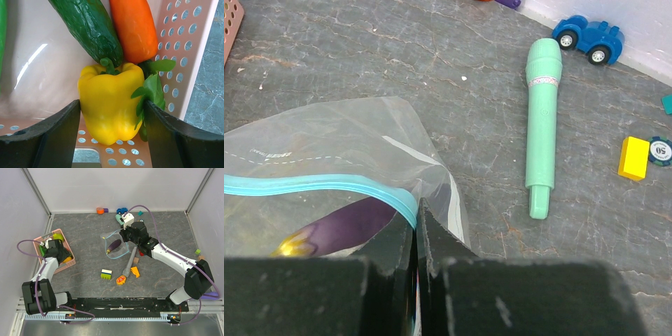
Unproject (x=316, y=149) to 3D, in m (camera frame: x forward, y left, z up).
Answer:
(0.382, 0.173, 0.024)

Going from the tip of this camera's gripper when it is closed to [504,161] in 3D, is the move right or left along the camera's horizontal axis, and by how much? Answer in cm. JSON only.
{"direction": "right", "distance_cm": 8.6}

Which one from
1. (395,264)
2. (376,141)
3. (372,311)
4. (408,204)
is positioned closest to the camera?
(372,311)

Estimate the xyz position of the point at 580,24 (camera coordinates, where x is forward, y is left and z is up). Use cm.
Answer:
(45.4, -19.0, 20.7)

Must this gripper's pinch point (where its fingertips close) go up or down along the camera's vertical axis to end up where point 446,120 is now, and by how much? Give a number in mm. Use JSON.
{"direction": "up", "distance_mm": 80}

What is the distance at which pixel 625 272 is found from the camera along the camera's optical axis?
355 millimetres

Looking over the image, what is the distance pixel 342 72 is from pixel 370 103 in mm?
68

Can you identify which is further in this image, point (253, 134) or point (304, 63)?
point (304, 63)

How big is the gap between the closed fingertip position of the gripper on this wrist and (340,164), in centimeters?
25.7

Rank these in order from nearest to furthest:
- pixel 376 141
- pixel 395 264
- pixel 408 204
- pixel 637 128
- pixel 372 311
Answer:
pixel 372 311, pixel 395 264, pixel 408 204, pixel 376 141, pixel 637 128

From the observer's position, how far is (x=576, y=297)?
33 millimetres

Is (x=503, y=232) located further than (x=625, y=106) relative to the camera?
No

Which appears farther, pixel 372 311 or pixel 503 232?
pixel 503 232

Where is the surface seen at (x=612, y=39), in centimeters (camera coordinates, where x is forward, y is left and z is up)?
(42.8, -21.9, 17.3)

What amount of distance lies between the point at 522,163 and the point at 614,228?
128mm

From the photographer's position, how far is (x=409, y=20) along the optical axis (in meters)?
0.457

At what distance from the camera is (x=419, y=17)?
46.0cm

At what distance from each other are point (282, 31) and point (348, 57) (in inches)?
4.61

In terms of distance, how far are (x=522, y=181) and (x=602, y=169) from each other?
0.335 ft

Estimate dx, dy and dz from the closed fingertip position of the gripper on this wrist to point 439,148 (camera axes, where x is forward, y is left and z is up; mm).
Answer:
(241, -5, 43)

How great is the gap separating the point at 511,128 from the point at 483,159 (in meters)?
0.059

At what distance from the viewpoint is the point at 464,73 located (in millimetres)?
431

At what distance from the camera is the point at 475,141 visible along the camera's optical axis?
1.303 feet

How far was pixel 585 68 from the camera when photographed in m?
0.446

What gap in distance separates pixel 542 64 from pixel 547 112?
6.6cm

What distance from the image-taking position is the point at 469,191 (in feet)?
1.227

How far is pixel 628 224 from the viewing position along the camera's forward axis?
37.4 cm
